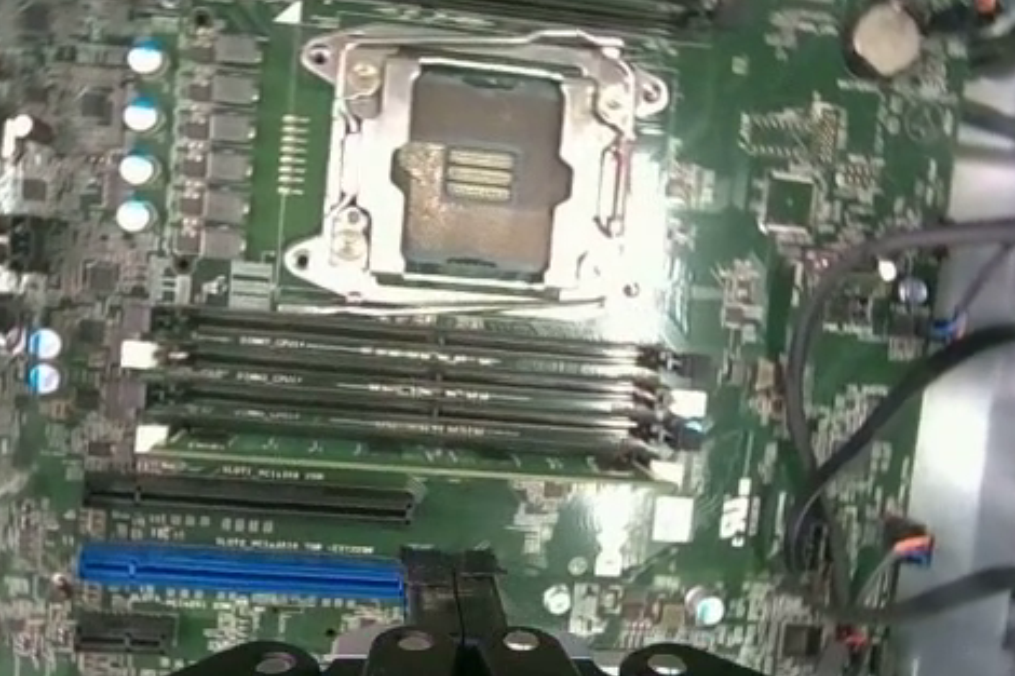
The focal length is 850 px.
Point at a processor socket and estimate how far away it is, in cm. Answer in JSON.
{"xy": [476, 180], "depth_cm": 23.7}
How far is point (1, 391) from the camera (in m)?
0.233
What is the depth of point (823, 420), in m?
0.255
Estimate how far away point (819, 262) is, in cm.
25.1
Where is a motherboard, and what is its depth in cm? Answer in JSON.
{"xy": [409, 176], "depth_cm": 23.5}
